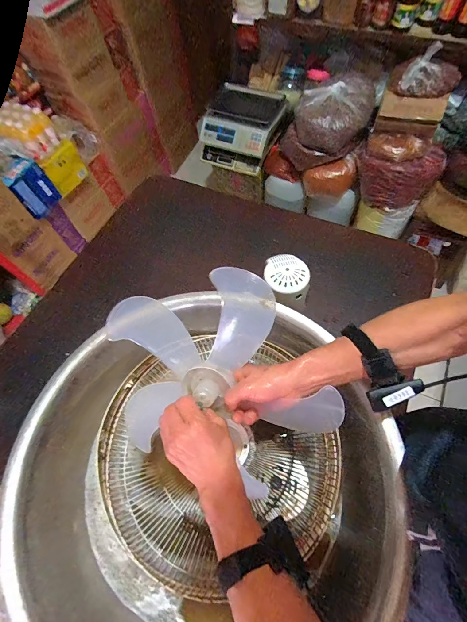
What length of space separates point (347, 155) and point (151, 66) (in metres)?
1.11

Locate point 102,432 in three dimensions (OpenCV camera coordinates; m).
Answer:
(-0.263, 0.244, 0.606)

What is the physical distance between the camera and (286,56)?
1306mm

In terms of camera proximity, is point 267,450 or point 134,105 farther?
point 134,105

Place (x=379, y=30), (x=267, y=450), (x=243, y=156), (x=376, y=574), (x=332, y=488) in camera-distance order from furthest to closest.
1. (x=243, y=156)
2. (x=379, y=30)
3. (x=267, y=450)
4. (x=332, y=488)
5. (x=376, y=574)

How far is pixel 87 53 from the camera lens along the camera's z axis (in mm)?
1357

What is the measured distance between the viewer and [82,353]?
0.57 metres

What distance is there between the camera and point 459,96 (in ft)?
3.58

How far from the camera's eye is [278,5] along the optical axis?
1168 millimetres

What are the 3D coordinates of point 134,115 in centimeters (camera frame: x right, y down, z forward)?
(-51.1, -100.5, 155.6)

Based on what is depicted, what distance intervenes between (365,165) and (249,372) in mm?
1116

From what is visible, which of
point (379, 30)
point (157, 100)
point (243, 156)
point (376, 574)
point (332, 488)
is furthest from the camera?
point (157, 100)

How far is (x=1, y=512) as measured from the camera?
458mm

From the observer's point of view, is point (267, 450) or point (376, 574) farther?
point (267, 450)

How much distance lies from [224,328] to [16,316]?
4.264ft

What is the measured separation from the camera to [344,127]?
114.6 centimetres

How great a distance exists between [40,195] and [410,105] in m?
1.49

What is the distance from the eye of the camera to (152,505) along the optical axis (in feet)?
1.91

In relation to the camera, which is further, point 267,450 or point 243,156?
point 243,156

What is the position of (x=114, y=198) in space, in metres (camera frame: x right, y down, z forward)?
(-0.693, -0.657, 1.771)

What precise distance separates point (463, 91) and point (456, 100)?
0.05 m

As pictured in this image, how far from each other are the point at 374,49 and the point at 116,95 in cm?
116.5

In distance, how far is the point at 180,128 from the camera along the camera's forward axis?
1862 mm
